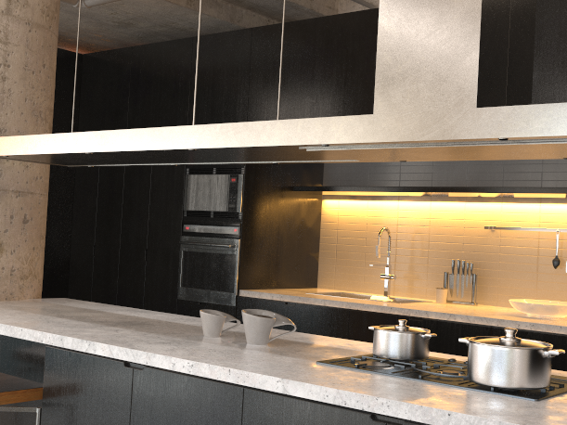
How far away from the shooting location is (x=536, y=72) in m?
4.94

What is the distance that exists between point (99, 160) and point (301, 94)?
8.10 feet

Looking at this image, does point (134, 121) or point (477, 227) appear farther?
point (134, 121)

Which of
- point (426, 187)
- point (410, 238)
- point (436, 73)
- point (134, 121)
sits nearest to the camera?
point (436, 73)

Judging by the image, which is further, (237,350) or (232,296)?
(232,296)

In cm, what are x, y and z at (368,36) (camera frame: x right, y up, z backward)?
(60, 124, -578)

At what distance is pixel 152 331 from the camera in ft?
11.6

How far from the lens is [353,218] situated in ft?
23.0

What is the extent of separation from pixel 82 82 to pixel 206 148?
204 inches

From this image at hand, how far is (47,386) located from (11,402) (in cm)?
21

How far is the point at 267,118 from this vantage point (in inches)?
250

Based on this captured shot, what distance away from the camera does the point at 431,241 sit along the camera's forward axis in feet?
21.3

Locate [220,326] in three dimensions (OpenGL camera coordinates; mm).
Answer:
(-262, -474, -3444)

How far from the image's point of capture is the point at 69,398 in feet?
10.5

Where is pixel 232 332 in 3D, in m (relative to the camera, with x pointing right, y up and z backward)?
(-0.22, -0.53, -3.64)

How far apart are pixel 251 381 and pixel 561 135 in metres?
1.20

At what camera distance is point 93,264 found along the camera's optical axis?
766 centimetres

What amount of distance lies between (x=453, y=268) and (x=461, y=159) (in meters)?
3.44

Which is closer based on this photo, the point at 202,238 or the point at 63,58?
the point at 202,238

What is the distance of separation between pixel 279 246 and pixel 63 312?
290 cm

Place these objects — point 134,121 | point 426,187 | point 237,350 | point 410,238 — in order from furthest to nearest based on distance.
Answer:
1. point 134,121
2. point 410,238
3. point 426,187
4. point 237,350

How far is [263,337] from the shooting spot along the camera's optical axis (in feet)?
10.7

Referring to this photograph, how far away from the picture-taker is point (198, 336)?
11.3 feet
